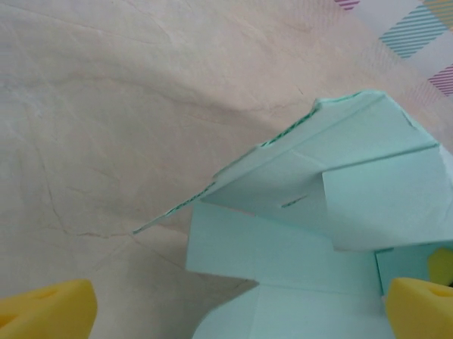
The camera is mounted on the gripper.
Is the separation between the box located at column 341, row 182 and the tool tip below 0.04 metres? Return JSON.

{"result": false}

